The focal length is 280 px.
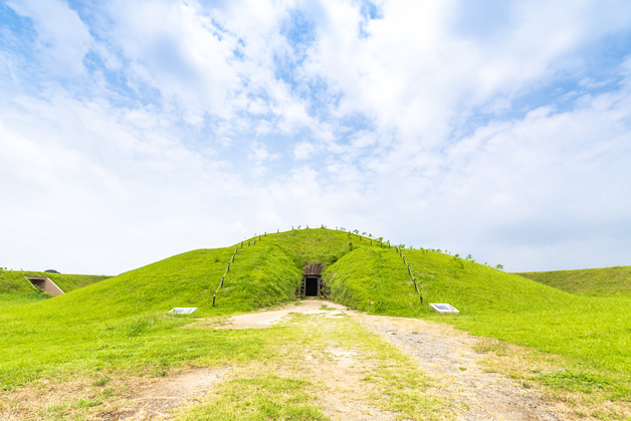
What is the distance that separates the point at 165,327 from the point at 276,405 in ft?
38.4

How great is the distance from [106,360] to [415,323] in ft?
49.9

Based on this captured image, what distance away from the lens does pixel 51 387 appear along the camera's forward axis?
661 centimetres

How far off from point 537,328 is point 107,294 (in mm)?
32680

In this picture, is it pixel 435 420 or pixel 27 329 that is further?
pixel 27 329

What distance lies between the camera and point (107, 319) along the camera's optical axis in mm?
19386

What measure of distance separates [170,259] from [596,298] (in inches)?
1837

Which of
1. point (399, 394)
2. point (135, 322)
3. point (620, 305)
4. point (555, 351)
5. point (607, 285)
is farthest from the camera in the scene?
point (607, 285)

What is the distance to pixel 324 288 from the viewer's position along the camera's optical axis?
34.5 metres

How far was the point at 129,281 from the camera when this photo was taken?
2821cm

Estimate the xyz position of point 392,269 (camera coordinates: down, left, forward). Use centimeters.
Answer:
(601, -757, 2728)

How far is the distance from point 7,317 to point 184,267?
13.6 m

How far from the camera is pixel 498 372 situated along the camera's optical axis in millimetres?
8111

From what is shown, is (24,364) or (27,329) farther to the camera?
(27,329)

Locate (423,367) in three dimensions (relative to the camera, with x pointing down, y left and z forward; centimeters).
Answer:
(498, -339, 867)

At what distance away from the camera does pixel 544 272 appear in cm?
4700

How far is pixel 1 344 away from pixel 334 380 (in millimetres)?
15504

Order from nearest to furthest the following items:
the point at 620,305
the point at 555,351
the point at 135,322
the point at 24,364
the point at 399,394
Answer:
the point at 399,394, the point at 24,364, the point at 555,351, the point at 135,322, the point at 620,305

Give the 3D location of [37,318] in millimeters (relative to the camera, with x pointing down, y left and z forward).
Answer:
(7986, 20365, 19996)

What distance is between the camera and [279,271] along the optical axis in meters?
31.6

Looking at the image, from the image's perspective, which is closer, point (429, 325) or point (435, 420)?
point (435, 420)

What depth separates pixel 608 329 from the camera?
39.2 feet

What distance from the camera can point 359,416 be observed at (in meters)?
5.53
